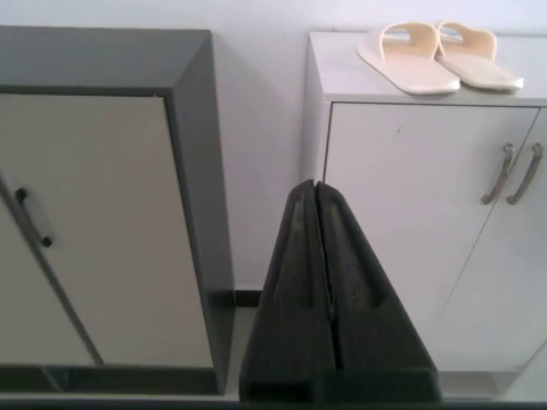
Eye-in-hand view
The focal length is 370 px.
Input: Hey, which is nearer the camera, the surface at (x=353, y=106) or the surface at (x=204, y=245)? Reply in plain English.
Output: Weighing the surface at (x=353, y=106) against the surface at (x=204, y=245) for camera distance, the nearer is the surface at (x=353, y=106).
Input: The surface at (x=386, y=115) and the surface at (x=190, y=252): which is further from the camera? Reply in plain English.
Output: In this photo, of the surface at (x=386, y=115) and the surface at (x=190, y=252), the more distant one is the surface at (x=190, y=252).
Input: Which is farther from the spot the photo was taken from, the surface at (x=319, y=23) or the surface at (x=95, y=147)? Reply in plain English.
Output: Of the surface at (x=319, y=23) and the surface at (x=95, y=147), the more distant from the viewpoint is the surface at (x=319, y=23).
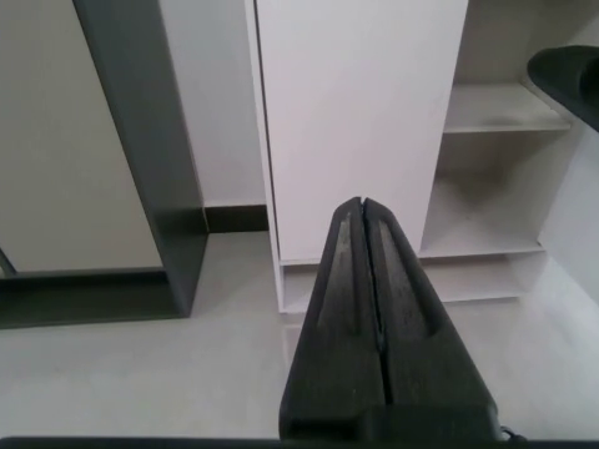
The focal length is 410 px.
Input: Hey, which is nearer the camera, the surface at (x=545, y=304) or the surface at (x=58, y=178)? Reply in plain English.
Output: Weighing the surface at (x=545, y=304) against the surface at (x=58, y=178) for camera distance, the nearer is the surface at (x=58, y=178).
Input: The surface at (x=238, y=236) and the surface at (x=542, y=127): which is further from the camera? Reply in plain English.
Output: In this photo, of the surface at (x=238, y=236) and the surface at (x=542, y=127), the more distant one is the surface at (x=238, y=236).
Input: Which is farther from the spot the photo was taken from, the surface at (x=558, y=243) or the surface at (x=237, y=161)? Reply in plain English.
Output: Of the surface at (x=558, y=243) and the surface at (x=237, y=161), the more distant from the viewpoint is the surface at (x=237, y=161).
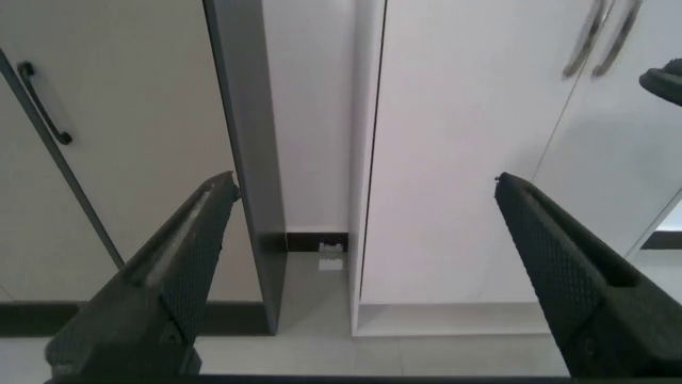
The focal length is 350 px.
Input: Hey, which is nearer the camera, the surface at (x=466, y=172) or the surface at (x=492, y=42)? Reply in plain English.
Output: Weighing the surface at (x=466, y=172) against the surface at (x=492, y=42) for camera distance, the nearer is the surface at (x=492, y=42).
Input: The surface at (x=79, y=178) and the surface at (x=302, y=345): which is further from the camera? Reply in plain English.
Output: In this photo, of the surface at (x=79, y=178) and the surface at (x=302, y=345), the more distant one is the surface at (x=302, y=345).
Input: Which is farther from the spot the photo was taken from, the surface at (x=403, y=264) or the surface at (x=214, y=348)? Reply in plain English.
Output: Of the surface at (x=403, y=264) and the surface at (x=214, y=348), the more distant from the viewpoint is the surface at (x=214, y=348).
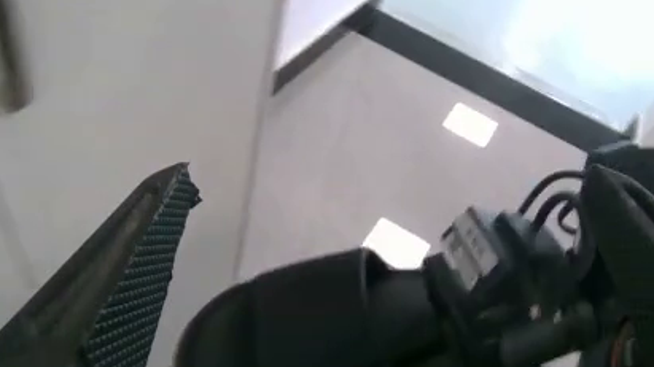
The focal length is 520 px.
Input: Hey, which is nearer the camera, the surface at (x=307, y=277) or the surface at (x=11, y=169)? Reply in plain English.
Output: Weighing the surface at (x=307, y=277) against the surface at (x=11, y=169) for camera distance, the nearer is the surface at (x=11, y=169).
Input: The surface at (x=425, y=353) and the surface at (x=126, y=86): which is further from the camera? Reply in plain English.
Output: In this photo, of the surface at (x=425, y=353) and the surface at (x=126, y=86), the more distant one is the surface at (x=126, y=86).
